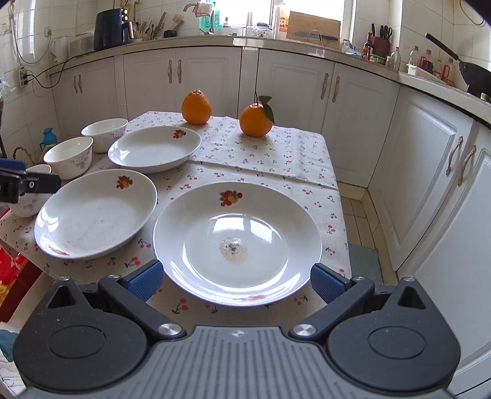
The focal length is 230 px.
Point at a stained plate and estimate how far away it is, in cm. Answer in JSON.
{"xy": [237, 242], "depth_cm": 26.5}
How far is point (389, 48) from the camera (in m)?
0.96
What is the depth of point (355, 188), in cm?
128.9
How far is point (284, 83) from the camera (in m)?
1.02
